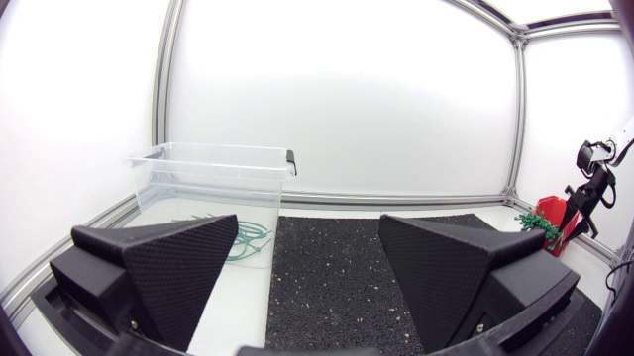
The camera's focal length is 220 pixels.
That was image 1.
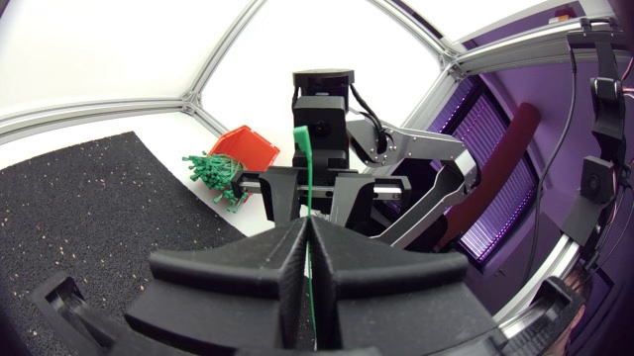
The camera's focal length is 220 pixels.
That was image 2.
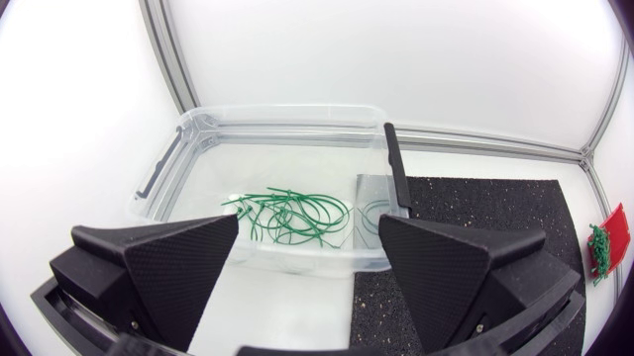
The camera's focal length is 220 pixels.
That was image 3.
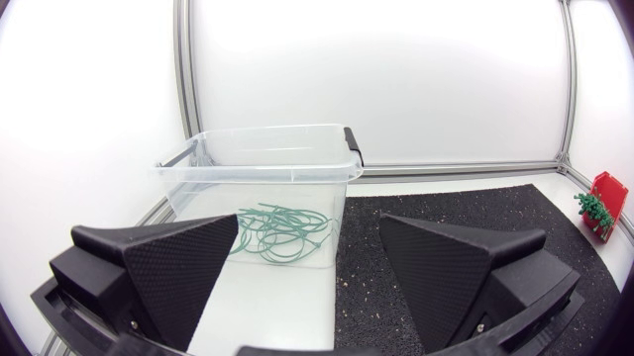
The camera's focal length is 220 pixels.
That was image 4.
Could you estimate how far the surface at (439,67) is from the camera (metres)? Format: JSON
{"result_m": 0.459}

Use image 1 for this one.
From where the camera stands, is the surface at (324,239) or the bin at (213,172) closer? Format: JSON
{"result": "bin at (213,172)"}

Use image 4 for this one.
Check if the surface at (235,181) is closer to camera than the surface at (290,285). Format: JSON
{"result": true}

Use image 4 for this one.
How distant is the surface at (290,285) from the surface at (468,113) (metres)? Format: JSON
{"result_m": 0.595}

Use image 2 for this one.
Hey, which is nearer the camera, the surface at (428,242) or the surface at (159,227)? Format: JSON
{"result": "surface at (159,227)"}

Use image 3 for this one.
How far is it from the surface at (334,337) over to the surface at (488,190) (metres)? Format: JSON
{"result_m": 0.390}

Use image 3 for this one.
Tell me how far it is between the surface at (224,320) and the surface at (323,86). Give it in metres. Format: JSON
{"result_m": 0.443}

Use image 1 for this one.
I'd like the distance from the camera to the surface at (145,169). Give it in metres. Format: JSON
{"result_m": 0.271}

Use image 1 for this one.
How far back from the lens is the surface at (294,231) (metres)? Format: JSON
{"result_m": 0.448}

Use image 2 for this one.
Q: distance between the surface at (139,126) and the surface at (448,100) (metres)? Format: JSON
{"result_m": 2.888}

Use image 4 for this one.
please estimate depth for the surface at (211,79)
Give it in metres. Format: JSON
{"result_m": 0.525}

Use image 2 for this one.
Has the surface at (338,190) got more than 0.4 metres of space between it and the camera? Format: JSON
{"result": false}

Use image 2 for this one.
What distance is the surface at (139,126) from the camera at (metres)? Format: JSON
{"result_m": 0.487}

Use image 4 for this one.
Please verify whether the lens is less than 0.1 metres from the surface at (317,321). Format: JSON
{"result": false}

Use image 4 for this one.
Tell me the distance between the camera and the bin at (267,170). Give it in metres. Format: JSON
{"result_m": 0.226}

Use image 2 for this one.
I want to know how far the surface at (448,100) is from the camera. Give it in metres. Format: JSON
{"result_m": 2.267}

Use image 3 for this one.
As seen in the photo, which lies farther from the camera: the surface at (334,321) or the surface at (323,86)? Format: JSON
{"result": "surface at (323,86)"}

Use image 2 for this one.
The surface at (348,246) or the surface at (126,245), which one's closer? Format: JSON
{"result": "surface at (348,246)"}

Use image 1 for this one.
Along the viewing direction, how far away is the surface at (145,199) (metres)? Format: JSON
{"result_m": 0.287}

